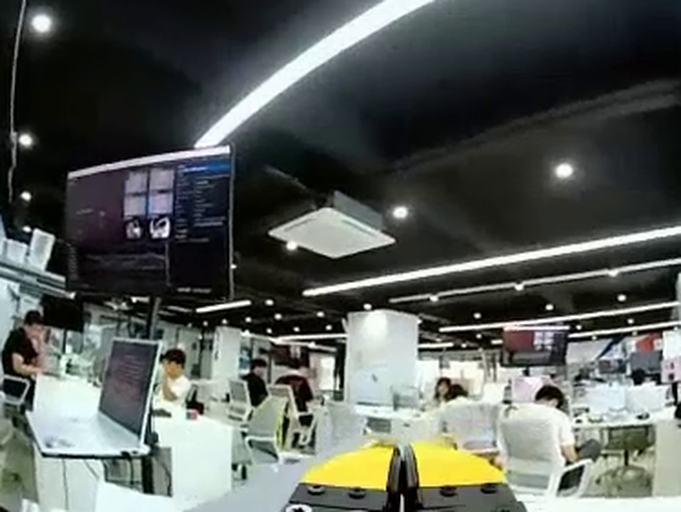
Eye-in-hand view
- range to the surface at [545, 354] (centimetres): 272.4
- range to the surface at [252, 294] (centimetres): 520.3
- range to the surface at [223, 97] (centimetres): 255.8
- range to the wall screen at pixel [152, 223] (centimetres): 87.0
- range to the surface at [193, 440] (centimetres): 191.3
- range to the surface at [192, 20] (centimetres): 192.4
